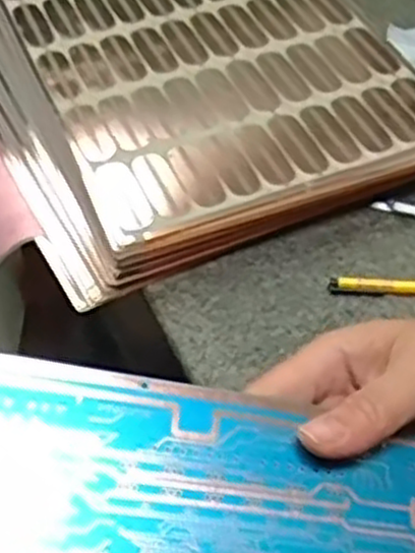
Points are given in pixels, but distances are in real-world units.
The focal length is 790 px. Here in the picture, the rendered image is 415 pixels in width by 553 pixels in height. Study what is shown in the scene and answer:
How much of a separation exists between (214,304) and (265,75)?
0.749ft

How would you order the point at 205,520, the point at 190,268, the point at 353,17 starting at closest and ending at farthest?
the point at 205,520 < the point at 190,268 < the point at 353,17

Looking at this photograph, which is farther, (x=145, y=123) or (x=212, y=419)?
(x=145, y=123)

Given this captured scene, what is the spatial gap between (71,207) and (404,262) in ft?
0.865

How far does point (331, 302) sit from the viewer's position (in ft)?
1.899

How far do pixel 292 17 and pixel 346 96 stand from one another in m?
0.126

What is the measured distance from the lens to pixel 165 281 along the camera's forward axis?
1.963 feet

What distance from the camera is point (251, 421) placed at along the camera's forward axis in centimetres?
28.4

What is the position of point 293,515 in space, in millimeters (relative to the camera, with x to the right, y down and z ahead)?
(30, 84, 270)

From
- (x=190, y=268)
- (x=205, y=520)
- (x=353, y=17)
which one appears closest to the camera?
(x=205, y=520)

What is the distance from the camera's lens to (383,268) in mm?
595

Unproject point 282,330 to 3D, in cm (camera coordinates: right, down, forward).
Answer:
(5.4, 3.9, 56.5)

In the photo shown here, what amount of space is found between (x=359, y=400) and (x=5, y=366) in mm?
125

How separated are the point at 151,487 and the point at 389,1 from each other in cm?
72.5

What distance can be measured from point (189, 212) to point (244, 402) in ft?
1.020

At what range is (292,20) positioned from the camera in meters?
0.748

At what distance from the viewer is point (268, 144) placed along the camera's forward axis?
2.090 ft

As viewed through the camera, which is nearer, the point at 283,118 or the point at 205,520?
the point at 205,520

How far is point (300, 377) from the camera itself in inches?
11.72

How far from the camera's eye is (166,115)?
664 millimetres

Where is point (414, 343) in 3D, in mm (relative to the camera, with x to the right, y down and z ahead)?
(79, 25, 293)

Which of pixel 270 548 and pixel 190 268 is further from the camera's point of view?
pixel 190 268

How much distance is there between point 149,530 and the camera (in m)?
0.258
